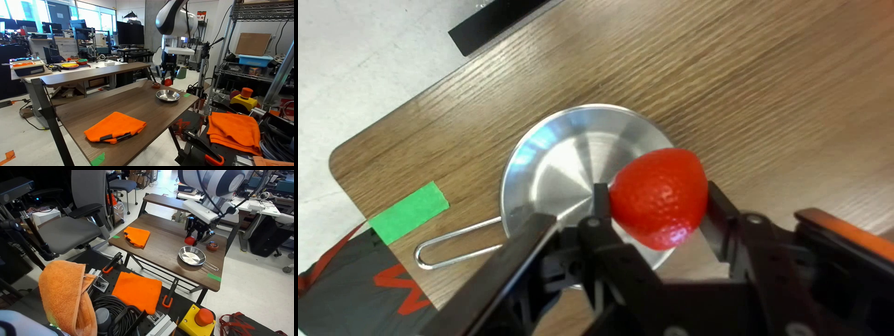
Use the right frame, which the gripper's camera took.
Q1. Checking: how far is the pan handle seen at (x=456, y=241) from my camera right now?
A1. About 28.3 centimetres.

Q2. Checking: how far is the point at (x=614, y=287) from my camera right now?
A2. About 9.0 centimetres.

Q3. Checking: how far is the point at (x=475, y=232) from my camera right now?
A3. About 28.3 centimetres.

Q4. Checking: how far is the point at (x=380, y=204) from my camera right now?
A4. About 27.4 centimetres.

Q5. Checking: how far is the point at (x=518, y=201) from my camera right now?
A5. About 26.9 centimetres.

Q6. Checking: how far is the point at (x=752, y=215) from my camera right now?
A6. About 13.2 centimetres.

